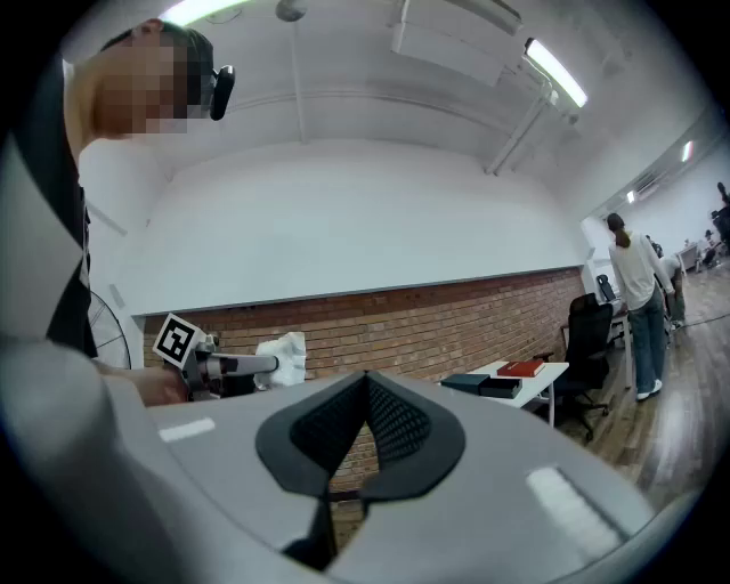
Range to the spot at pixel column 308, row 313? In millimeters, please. Approximately 1084 millimeters.
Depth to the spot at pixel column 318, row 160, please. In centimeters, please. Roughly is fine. 134 centimeters, roughly.
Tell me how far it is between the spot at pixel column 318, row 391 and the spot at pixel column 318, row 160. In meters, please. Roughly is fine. About 1.82 meters.
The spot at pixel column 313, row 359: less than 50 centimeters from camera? no
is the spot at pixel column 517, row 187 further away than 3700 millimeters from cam no
